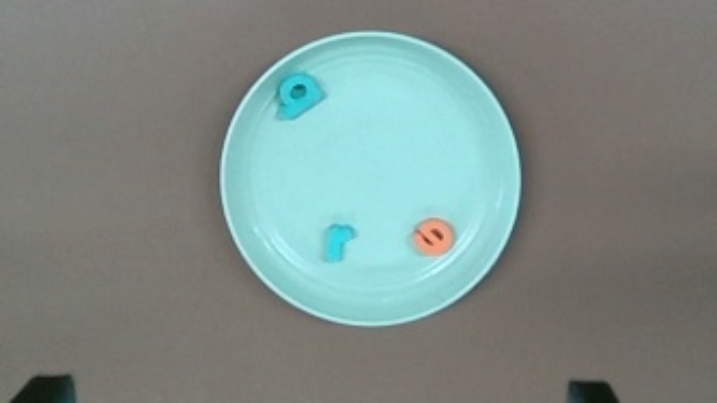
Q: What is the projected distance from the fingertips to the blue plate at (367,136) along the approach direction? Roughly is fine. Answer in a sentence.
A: I'd say 41 cm.
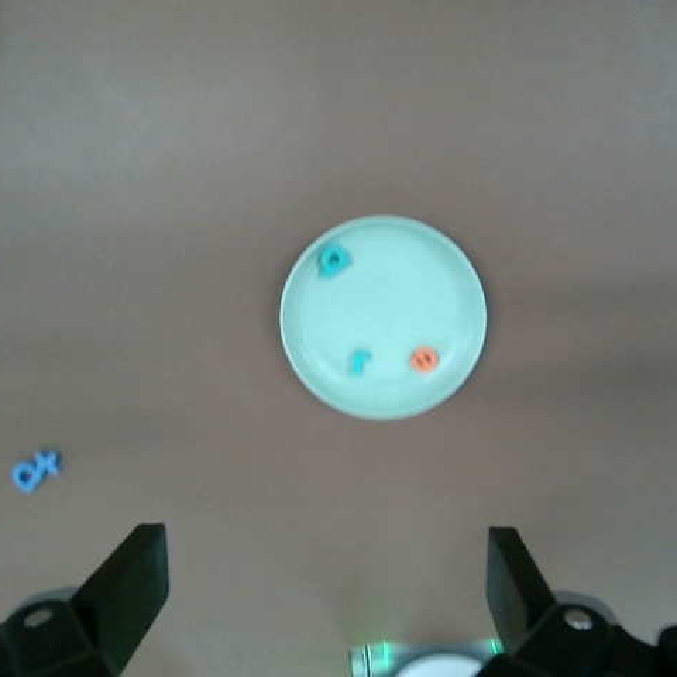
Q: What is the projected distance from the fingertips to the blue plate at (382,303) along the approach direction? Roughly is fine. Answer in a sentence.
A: I'd say 39 cm.
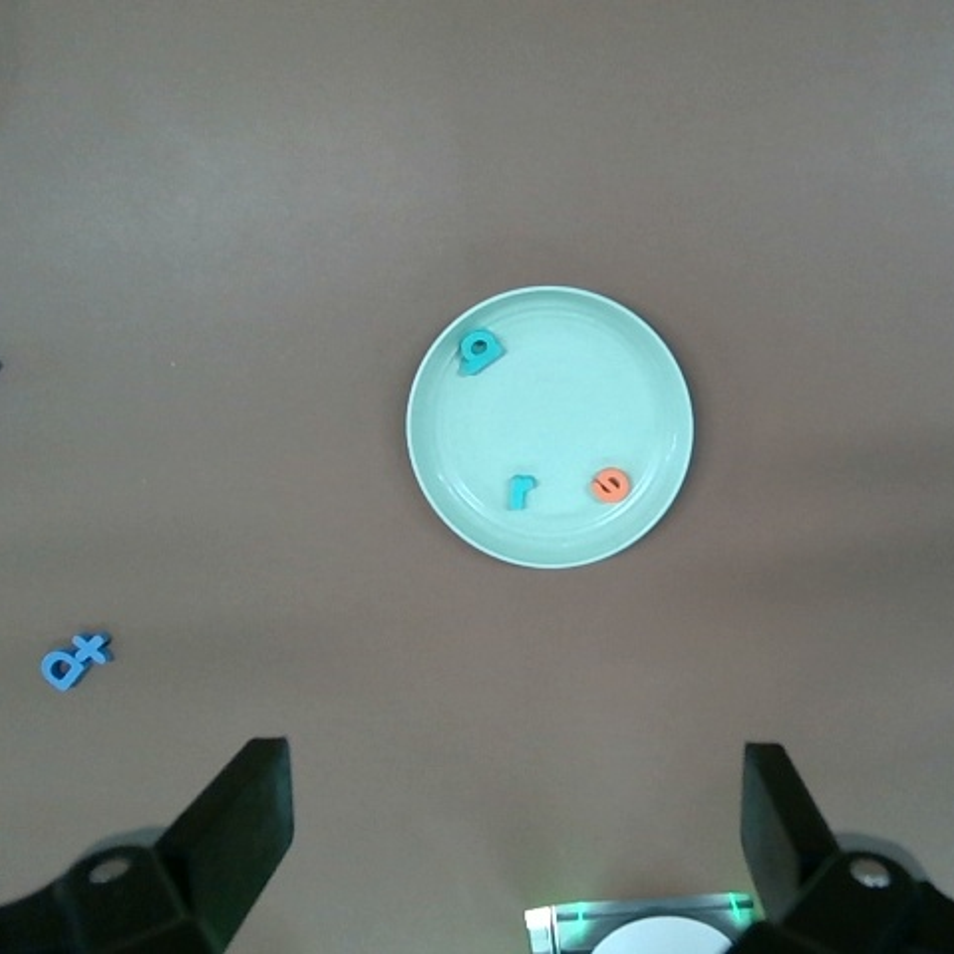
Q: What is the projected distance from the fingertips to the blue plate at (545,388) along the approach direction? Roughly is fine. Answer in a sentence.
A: I'd say 40 cm.
